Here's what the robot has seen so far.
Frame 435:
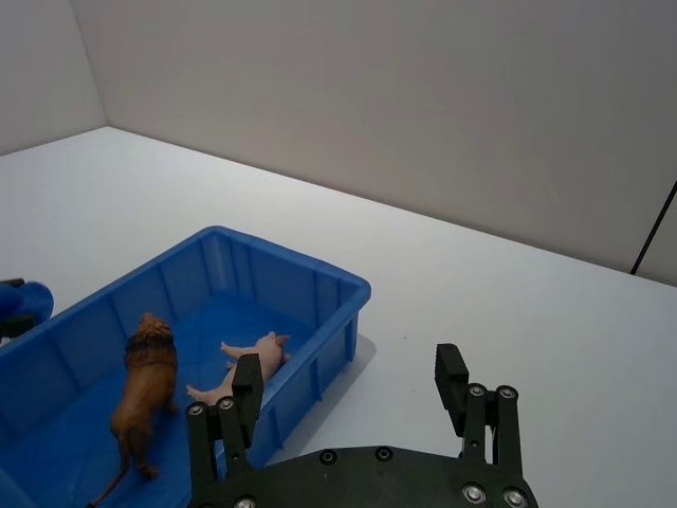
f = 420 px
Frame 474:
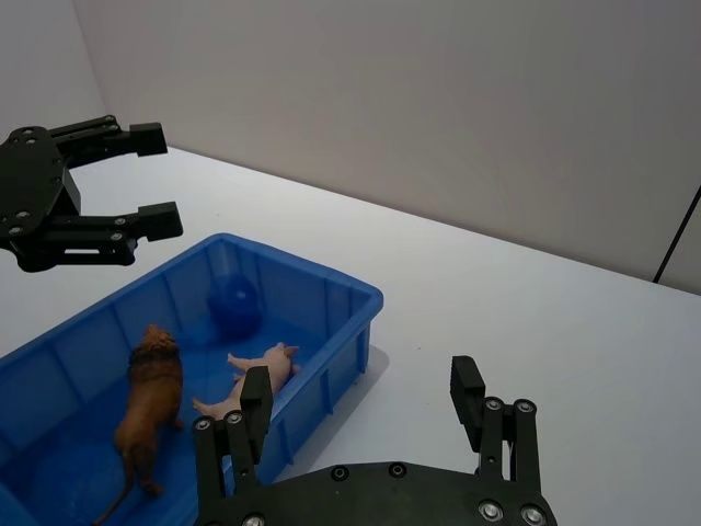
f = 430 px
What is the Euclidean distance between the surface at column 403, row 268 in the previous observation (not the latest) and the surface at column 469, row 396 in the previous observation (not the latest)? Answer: Roughly 32.1 cm in a straight line.
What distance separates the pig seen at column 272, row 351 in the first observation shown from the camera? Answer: Depth: 32.9 cm.
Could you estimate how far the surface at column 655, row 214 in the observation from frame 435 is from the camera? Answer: It's roughly 41.8 cm from the lens.
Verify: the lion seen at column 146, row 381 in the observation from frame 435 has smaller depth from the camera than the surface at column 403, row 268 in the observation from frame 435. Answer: yes
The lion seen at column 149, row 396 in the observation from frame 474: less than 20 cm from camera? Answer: no
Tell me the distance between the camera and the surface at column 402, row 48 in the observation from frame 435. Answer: 48.1 cm, roughly.
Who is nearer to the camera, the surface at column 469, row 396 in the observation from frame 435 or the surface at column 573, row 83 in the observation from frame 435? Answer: The closer one is the surface at column 469, row 396 in the observation from frame 435.
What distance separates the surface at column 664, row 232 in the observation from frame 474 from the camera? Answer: The depth is 43.0 cm.
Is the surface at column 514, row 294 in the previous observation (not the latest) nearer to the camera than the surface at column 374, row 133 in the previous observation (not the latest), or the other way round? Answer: The surface at column 514, row 294 in the previous observation (not the latest).
